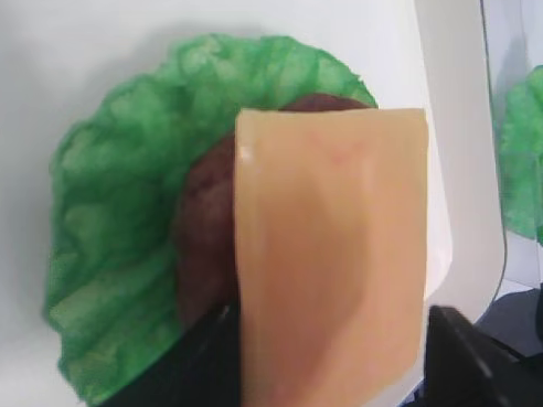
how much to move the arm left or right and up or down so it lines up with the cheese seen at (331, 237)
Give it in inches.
Left by 0.0 inches, up by 0.5 inches
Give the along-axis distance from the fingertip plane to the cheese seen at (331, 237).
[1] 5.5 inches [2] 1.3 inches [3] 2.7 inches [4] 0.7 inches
[4] 0.7 inches
